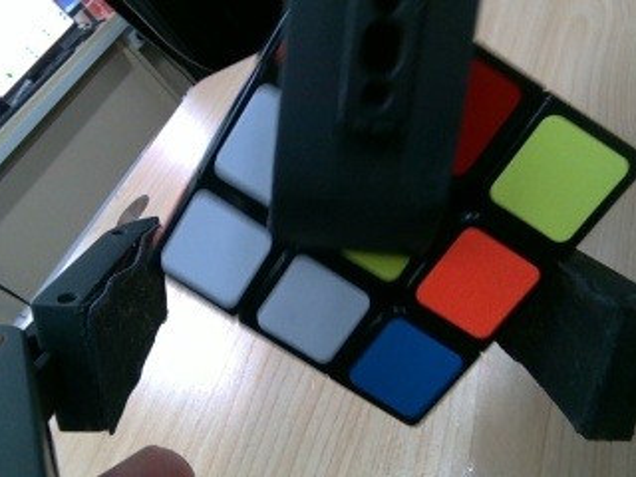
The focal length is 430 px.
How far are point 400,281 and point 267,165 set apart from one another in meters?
0.037

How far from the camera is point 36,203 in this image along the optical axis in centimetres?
139.9

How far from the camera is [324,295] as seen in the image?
0.093 meters

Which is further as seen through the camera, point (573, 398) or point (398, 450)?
point (398, 450)

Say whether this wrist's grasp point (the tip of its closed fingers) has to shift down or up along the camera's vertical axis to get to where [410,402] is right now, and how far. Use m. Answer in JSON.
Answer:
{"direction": "down", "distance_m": 0.035}

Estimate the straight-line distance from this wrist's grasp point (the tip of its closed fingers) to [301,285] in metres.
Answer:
0.021

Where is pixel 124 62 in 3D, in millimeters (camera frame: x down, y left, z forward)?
(-720, 791, 1690)

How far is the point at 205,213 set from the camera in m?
0.091

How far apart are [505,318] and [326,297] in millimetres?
34

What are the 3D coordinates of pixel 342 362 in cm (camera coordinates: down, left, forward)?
(2.8, -0.5, 9.8)

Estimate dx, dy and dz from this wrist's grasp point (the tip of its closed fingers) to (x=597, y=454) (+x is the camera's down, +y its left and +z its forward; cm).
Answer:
(5.9, -7.9, 1.7)

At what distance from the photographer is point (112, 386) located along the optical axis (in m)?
0.072

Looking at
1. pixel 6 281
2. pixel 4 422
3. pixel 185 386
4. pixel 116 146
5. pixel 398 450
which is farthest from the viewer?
pixel 116 146

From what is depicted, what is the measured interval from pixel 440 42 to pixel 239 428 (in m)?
0.186

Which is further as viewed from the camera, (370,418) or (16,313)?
(16,313)

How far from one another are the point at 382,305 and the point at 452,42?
0.052 m

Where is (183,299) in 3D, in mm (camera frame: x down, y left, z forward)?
(42, 92, 289)

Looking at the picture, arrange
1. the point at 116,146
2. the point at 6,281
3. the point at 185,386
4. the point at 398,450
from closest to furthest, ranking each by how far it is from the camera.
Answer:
the point at 398,450, the point at 185,386, the point at 6,281, the point at 116,146

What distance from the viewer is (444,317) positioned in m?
0.095

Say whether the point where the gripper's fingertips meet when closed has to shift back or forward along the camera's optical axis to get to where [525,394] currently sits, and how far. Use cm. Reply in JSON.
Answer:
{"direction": "forward", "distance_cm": 3.5}

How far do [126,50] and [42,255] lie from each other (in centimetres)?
89.7

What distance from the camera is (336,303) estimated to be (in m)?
0.094

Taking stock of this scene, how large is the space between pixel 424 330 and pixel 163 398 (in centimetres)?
19.5

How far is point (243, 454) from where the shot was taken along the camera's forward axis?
0.189 meters

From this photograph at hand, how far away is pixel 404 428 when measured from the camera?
160mm

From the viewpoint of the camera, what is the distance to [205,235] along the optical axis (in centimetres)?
9.2

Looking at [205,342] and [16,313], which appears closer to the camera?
[205,342]
